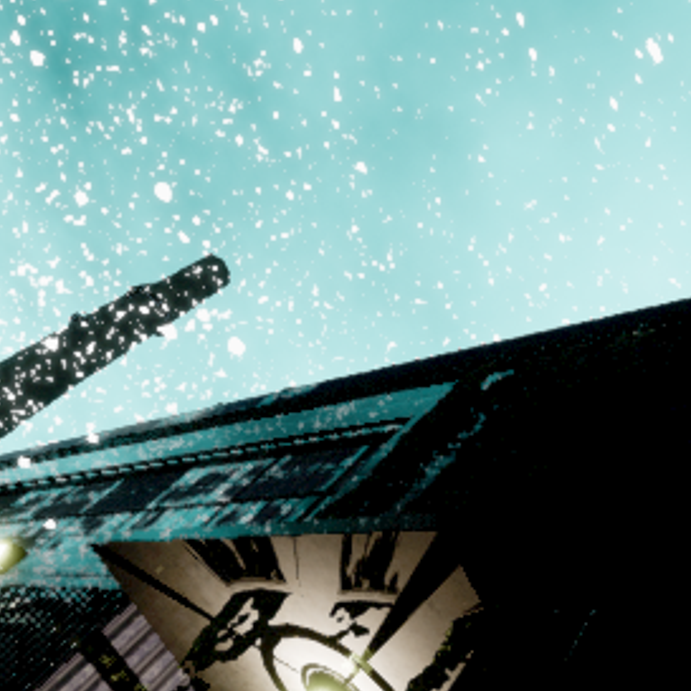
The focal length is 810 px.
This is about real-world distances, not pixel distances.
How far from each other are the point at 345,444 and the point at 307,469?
37 cm

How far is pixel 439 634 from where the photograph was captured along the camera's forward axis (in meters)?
3.50

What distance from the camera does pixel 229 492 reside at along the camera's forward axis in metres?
7.00

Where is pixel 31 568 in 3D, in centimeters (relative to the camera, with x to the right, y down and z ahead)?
(-276, 197, 723)

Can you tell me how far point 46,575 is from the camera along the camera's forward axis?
22.4 ft

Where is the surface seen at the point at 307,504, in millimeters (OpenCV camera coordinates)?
(-279, 1164, 5866)

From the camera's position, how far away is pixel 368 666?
13.2 feet

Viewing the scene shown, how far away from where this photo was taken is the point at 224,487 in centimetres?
720

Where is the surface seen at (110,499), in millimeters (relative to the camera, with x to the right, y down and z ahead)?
(-2471, 1641, 8668)

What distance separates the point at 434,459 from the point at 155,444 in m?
5.10

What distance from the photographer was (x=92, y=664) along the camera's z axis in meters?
5.11

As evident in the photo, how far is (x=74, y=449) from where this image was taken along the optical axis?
11.0m

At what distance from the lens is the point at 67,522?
8.67 meters

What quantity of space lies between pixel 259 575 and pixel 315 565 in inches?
19.8

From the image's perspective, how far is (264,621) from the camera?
3.97 meters
